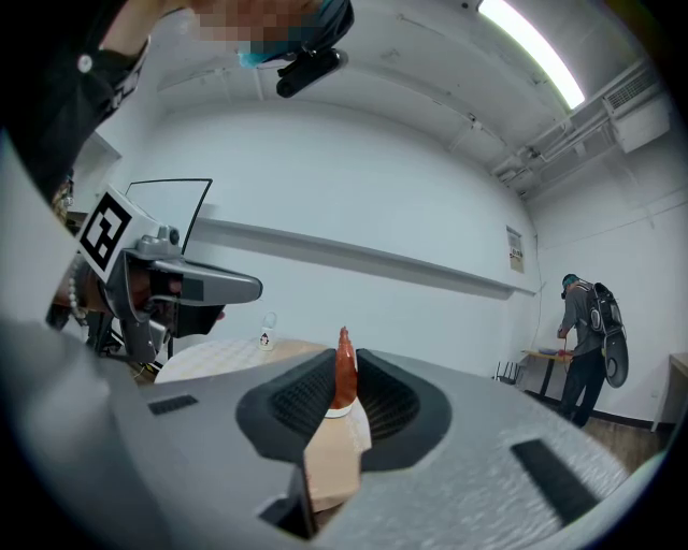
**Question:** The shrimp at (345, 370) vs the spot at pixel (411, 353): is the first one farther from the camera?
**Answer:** no

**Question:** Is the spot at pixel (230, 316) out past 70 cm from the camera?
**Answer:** yes

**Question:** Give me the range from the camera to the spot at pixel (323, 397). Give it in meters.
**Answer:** That's 0.089 m.

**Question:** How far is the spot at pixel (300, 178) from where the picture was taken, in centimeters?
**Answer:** About 112.8 cm from the camera.

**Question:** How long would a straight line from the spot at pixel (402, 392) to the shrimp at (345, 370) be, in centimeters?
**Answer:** approx 4.8 cm

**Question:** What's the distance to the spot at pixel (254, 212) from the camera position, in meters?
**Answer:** The camera is 1.045 m from the spot at pixel (254, 212).

